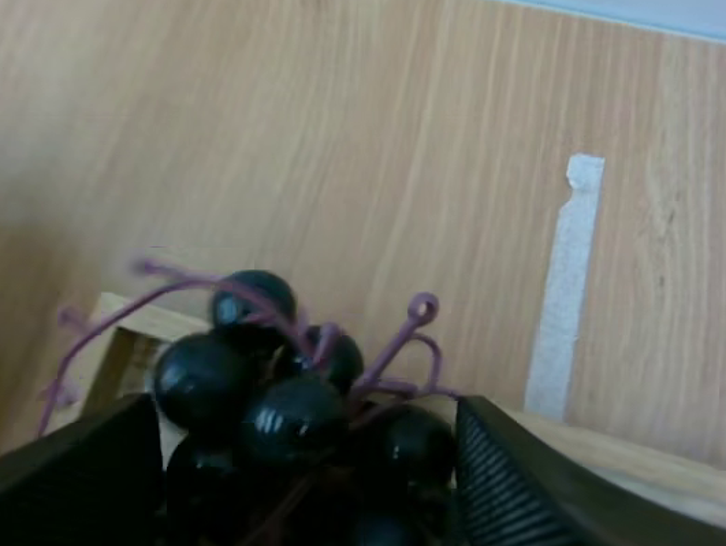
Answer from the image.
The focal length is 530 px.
Taking depth into account, the spot at x=242, y=218 and the spot at x=656, y=314 are 5.4 inches apart.
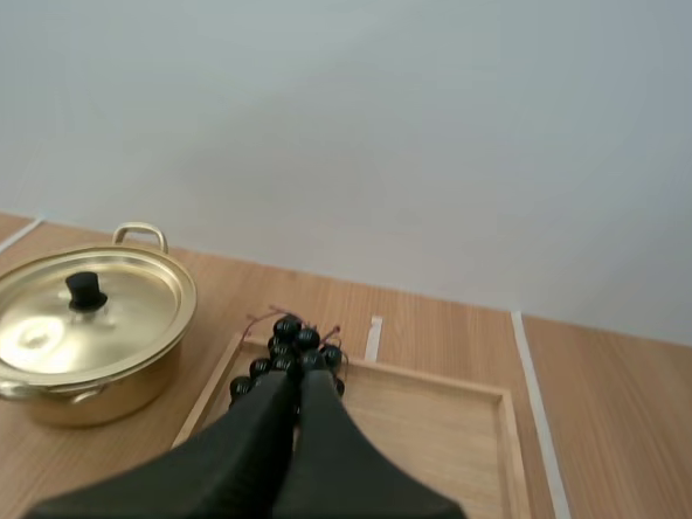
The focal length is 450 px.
Taking depth into account, the spot at x=142, y=450 and the spot at x=92, y=117 are 14.1 inches apart.
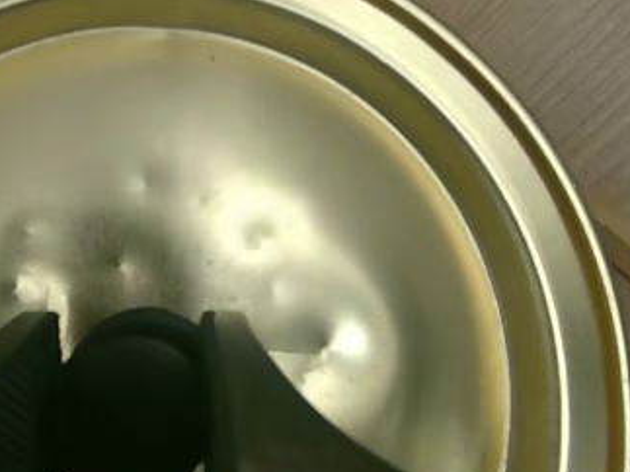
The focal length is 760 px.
Taking depth into account, the spot at x=578, y=129 and the spot at x=533, y=332 are 6.1 inches apart.
